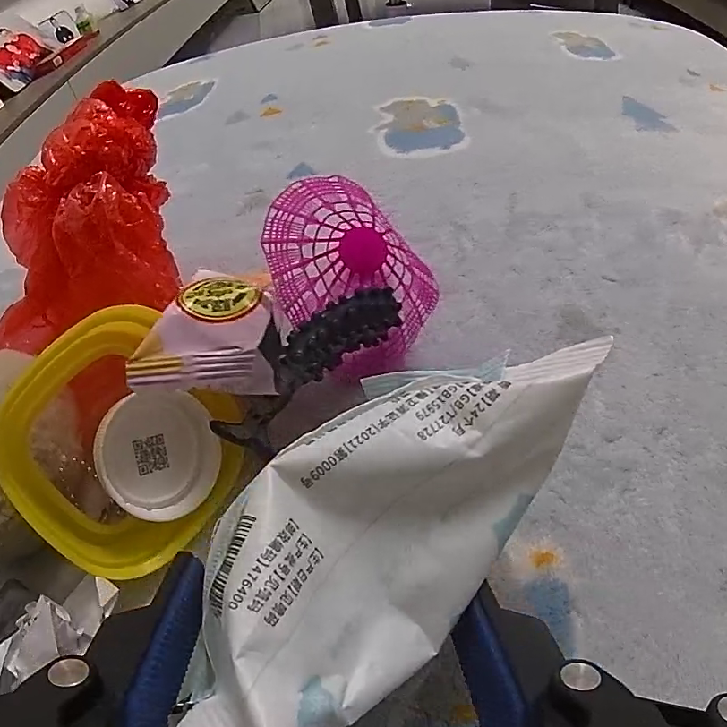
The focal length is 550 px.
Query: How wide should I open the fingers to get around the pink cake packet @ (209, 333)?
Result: 2.5 cm
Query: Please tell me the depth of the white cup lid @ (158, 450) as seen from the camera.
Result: 17.0 cm
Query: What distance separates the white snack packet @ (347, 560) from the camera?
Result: 9.8 cm
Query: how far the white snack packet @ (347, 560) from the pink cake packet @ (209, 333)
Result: 5.3 cm
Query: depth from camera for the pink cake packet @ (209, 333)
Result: 10.9 cm
